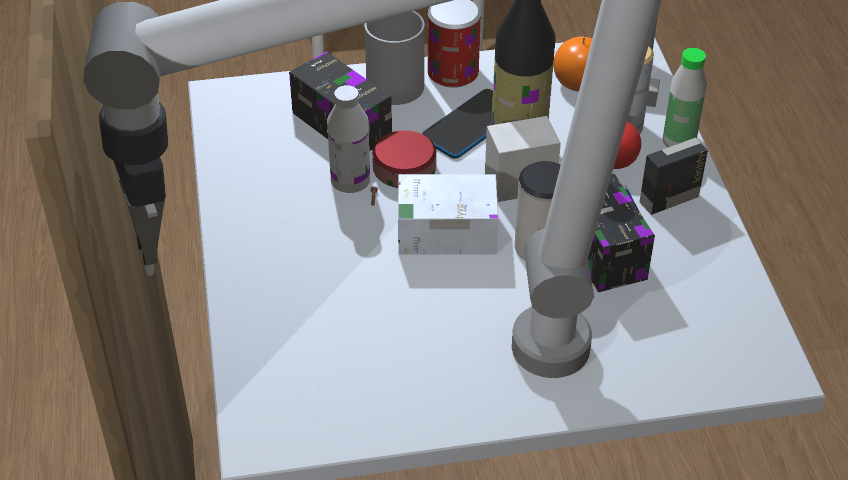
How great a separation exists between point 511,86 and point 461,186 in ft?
0.487

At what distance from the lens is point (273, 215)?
71.45 inches

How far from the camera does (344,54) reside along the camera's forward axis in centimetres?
342.4

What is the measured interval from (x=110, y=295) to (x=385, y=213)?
0.462 metres

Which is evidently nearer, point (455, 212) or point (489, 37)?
point (455, 212)

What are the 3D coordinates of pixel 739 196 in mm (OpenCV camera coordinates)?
(691, -95, 3071)

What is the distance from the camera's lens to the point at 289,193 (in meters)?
1.844

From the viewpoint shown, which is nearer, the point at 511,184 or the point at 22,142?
the point at 511,184

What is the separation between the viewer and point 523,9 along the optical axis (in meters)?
1.734

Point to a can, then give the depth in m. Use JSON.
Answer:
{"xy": [403, 156], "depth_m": 1.844}

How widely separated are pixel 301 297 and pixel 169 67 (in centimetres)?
47.3

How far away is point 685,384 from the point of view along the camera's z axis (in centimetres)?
161.9

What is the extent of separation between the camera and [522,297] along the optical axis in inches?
67.49

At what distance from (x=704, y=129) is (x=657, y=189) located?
1497 millimetres

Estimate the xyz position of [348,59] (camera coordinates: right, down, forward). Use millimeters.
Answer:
(-184, -439, 3410)

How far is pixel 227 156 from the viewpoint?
1895 mm

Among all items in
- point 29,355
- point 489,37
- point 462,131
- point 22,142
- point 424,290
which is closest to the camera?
point 424,290

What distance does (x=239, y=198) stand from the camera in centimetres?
183.7
